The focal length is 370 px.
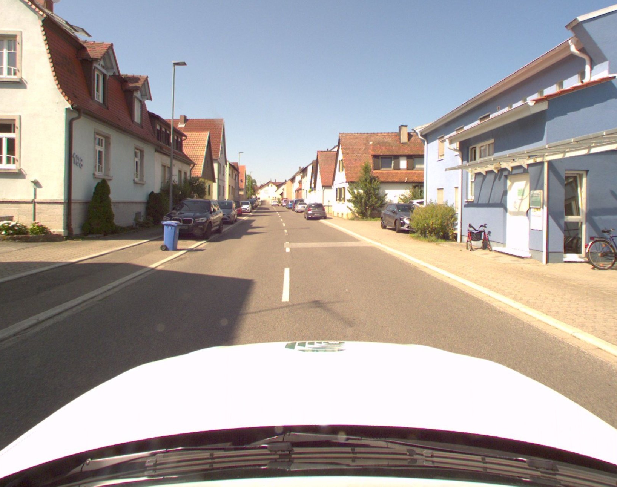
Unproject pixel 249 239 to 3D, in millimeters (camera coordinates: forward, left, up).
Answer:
(15814, 2532, 201)

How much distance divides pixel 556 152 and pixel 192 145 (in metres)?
33.2

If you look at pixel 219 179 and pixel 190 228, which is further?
pixel 219 179

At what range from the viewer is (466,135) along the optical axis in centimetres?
1189

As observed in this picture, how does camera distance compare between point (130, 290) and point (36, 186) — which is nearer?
point (130, 290)

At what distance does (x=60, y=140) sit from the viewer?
479 inches

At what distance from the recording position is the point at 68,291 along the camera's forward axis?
6.45 meters

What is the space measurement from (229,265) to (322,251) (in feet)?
11.1

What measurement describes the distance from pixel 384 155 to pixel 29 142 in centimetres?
2450

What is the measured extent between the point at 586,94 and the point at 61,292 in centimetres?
1206

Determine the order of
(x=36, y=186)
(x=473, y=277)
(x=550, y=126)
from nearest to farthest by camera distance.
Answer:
1. (x=473, y=277)
2. (x=550, y=126)
3. (x=36, y=186)

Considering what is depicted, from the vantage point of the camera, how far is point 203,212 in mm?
15573

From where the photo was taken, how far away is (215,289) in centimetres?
682

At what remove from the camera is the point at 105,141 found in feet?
50.2

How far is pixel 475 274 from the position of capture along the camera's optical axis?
7.53 m

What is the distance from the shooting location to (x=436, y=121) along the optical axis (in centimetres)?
1832

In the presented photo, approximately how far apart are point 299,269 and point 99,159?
11.7 meters

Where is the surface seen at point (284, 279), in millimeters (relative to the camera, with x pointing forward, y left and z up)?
(7556, 467, -700)

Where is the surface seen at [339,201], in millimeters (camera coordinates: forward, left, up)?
(34300, -2962, 3957)

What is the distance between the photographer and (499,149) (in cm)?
1075

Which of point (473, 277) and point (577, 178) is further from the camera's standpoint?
point (577, 178)

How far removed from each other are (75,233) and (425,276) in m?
12.2

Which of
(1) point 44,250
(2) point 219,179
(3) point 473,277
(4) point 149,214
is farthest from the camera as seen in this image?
(2) point 219,179
